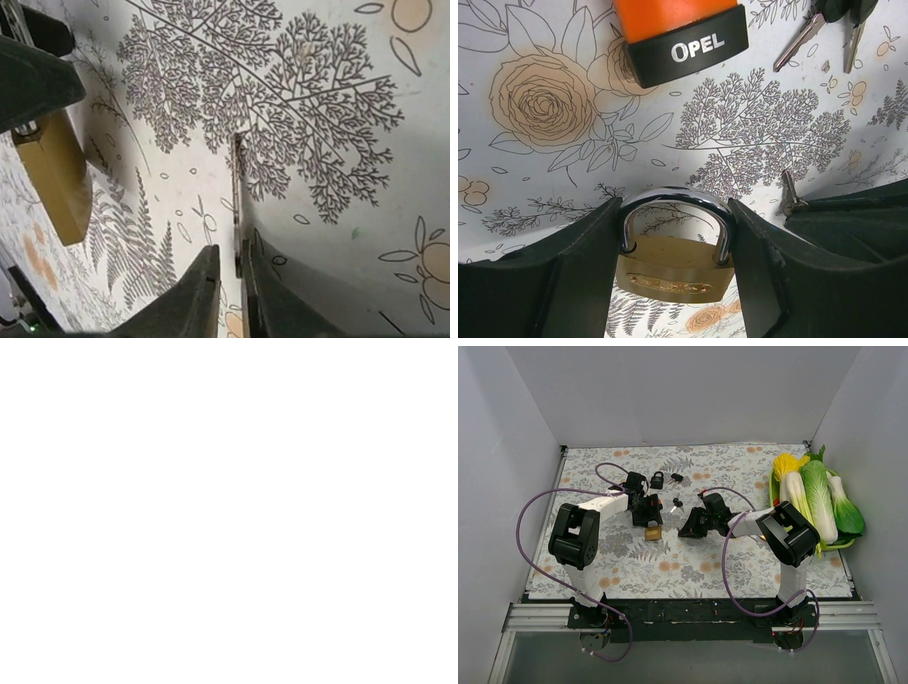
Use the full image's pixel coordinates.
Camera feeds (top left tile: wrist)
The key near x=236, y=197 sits 19 mm from the gripper's fingertips.
